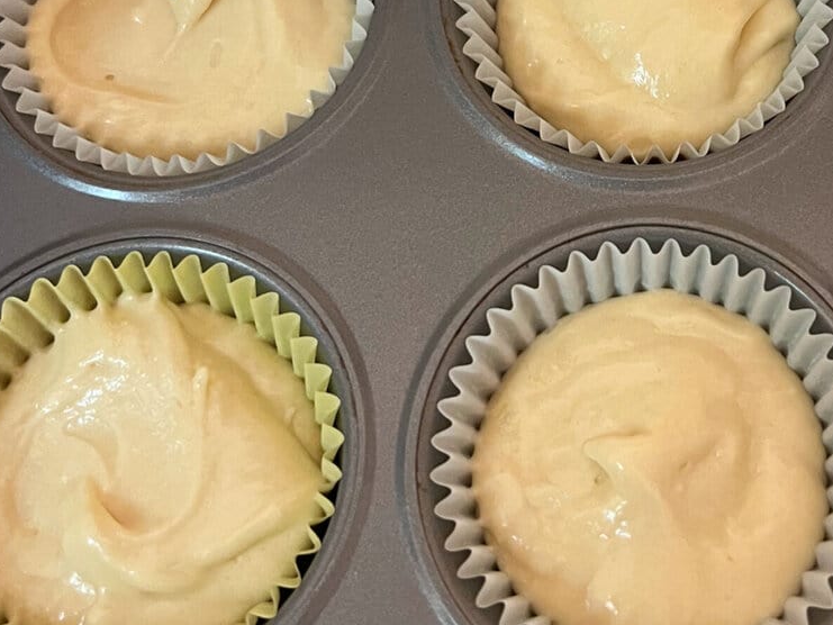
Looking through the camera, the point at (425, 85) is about 286 mm away.
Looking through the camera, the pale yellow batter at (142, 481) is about 265 mm away.
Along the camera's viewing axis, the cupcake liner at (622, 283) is 281 mm out.
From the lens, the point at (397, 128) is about 282 mm away.
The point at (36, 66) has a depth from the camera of 298 mm.
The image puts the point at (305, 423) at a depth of 273 mm.
